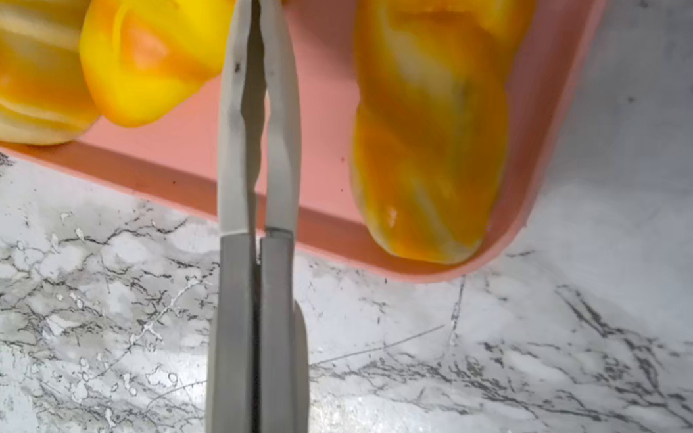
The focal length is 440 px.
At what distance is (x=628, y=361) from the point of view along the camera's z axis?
159 millimetres

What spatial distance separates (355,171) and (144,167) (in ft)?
0.33

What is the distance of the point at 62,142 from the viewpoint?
17.8cm

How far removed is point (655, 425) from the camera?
0.16 m

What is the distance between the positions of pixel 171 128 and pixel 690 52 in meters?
0.17

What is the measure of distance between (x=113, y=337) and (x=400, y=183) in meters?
0.17

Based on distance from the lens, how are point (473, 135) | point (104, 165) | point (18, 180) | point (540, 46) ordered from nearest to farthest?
point (473, 135) < point (540, 46) < point (104, 165) < point (18, 180)

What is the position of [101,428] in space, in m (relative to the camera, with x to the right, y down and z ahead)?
(-0.137, 0.111, 0.219)

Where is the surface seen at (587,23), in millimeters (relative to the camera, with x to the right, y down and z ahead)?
(62, -47, 137)

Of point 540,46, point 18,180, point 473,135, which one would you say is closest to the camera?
point 473,135

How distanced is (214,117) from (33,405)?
20.4cm

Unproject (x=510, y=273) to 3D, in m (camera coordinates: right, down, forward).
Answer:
(0.054, 0.019, 0.163)

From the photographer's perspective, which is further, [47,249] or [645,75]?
[47,249]

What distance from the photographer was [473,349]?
0.555ft

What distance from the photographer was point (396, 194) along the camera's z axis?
13.6 centimetres

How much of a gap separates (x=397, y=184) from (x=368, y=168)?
0.01m

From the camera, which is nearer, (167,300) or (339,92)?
(339,92)

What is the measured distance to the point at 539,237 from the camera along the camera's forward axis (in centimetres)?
16.0

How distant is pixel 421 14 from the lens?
131mm

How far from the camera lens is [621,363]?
160mm

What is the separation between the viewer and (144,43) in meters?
0.13

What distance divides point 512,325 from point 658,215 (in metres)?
0.05
